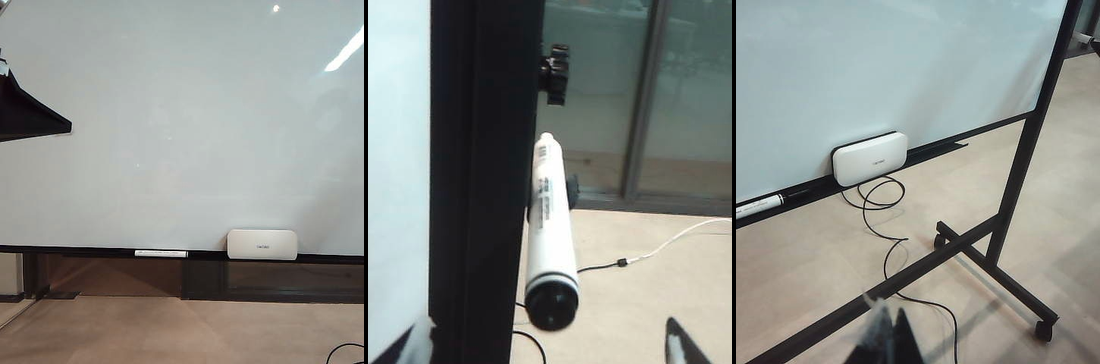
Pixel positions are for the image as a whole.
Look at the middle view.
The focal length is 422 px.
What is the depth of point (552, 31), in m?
1.619
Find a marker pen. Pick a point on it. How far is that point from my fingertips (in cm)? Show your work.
Where the fingertips would meet: pixel (548, 324), depth ≈ 9.6 cm
Marker pen: pixel (549, 237), depth ≈ 13.6 cm
Forward = object depth - fingertip depth = 13.6 - 9.6 = 4.0 cm
Right of the fingertips ≈ -0.4 cm
Down from the fingertips ≈ -1.2 cm
Total distance = √(forward² + right² + down²) = √(4.0² + (-0.4)² + (-1.2)²) = 4.2 cm
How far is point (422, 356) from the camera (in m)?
0.086
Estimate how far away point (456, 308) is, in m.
0.168
